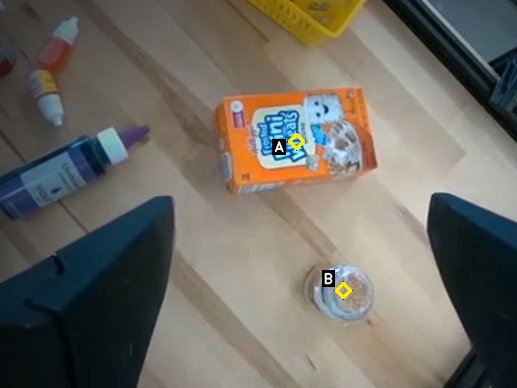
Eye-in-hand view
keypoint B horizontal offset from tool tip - right 4.3 cm
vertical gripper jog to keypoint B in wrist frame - down 16.6 cm
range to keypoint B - 33.6 cm
